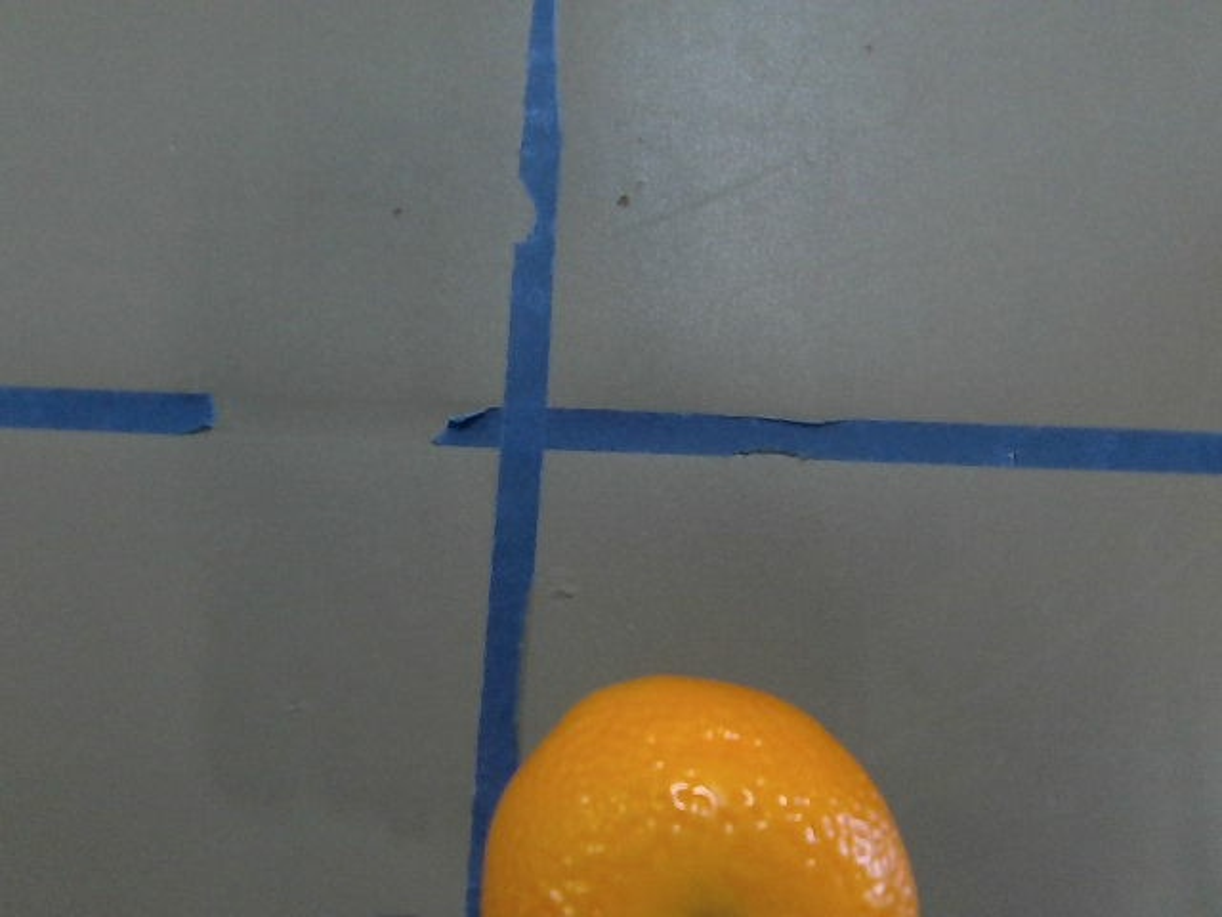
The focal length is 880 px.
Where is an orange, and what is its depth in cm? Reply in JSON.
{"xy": [680, 797], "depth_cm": 13.7}
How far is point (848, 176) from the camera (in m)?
0.217
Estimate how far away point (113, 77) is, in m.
0.223
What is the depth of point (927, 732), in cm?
19.4
